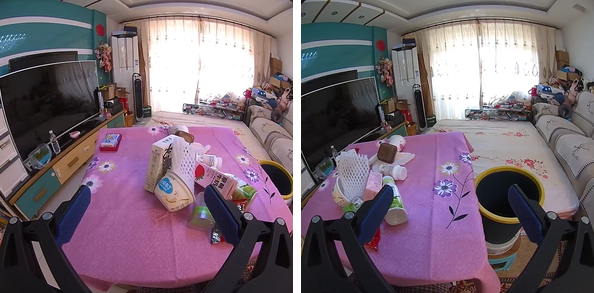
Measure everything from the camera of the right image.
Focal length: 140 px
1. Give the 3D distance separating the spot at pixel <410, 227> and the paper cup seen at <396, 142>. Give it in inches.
14.2
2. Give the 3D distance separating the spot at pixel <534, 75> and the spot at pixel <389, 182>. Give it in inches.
119.7
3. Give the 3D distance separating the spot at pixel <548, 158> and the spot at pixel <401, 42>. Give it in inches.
133.2
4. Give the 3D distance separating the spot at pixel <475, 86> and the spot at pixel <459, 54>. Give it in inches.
30.2
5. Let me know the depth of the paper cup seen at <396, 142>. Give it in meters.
0.532
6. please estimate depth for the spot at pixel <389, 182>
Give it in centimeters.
32.8
